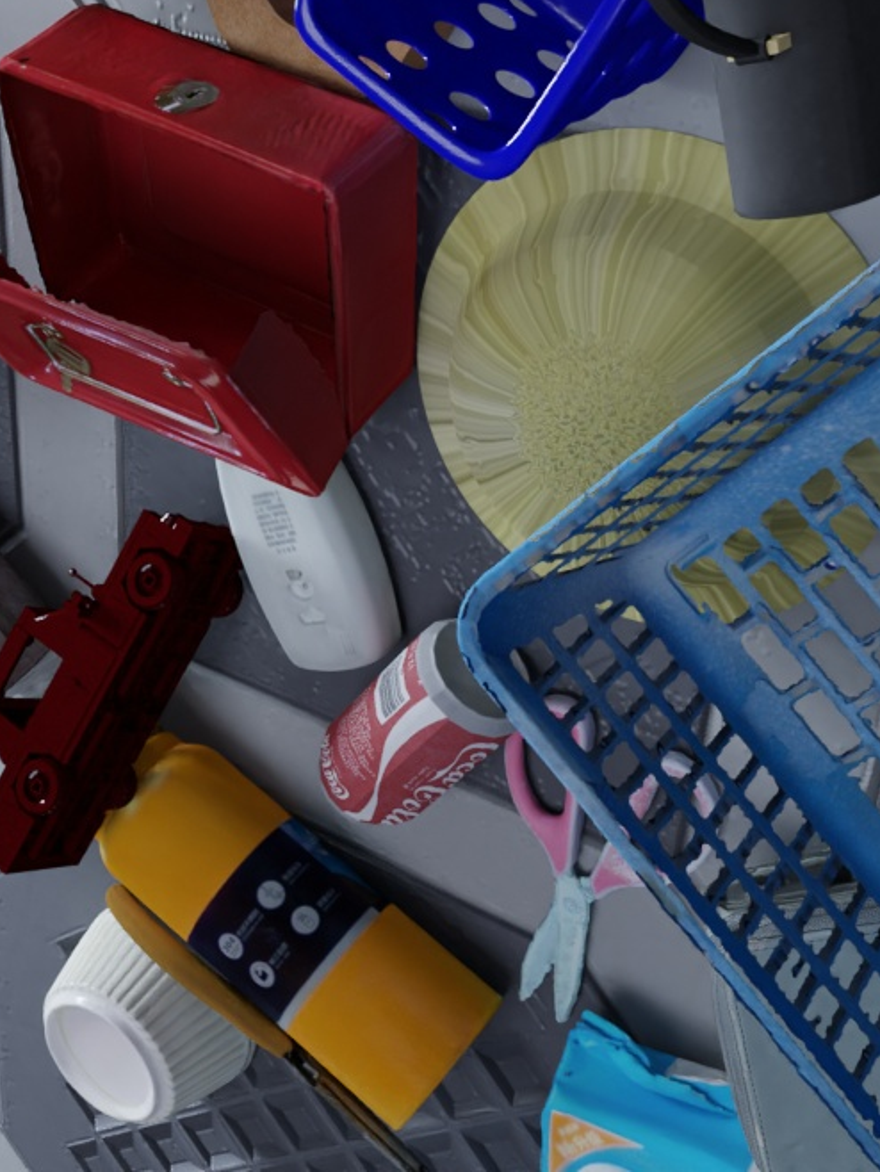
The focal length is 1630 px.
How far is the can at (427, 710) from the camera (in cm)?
67.0
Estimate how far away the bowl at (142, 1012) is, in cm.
87.2
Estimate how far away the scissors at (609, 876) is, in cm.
67.6
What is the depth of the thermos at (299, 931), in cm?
76.1
